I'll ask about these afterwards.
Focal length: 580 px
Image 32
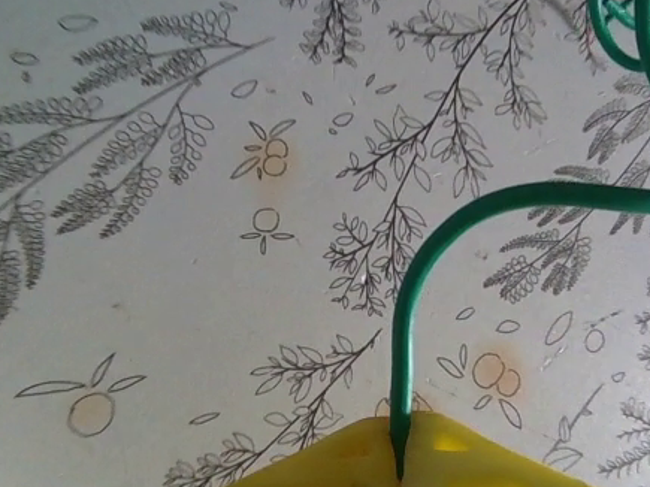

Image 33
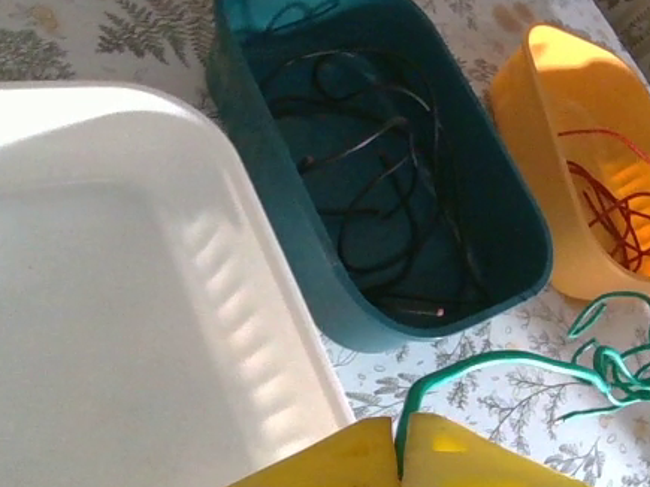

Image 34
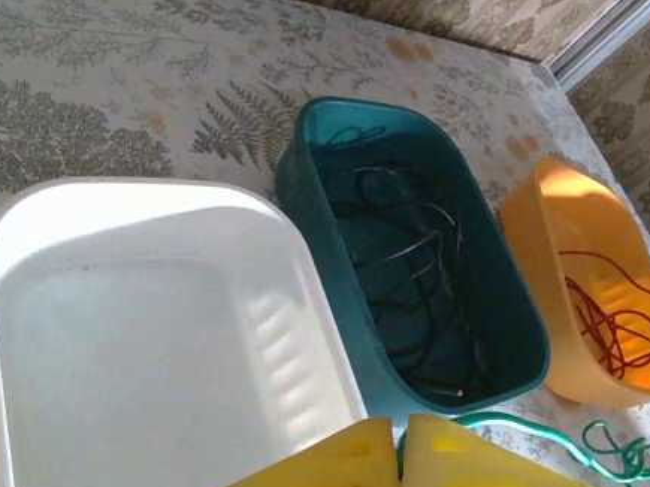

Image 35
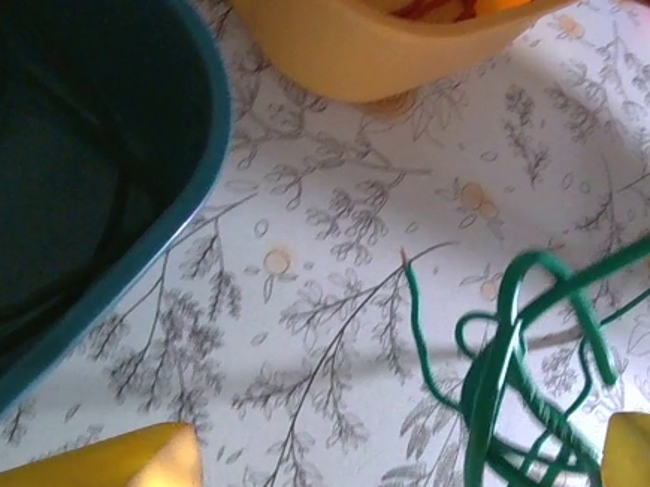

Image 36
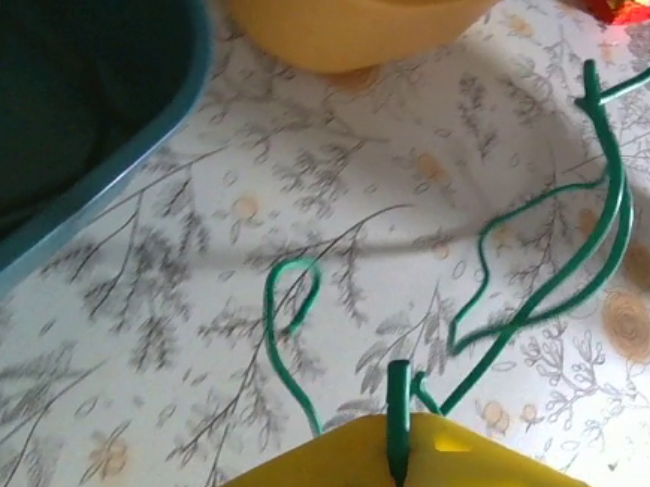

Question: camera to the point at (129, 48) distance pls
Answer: 20 centimetres

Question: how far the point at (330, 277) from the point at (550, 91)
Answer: 19 centimetres

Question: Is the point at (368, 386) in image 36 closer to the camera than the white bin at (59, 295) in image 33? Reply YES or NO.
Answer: YES

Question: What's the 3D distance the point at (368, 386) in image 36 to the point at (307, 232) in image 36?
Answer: 6 centimetres

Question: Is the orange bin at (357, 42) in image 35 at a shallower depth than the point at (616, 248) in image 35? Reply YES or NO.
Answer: YES

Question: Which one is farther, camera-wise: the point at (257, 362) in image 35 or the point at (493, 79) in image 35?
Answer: the point at (493, 79) in image 35

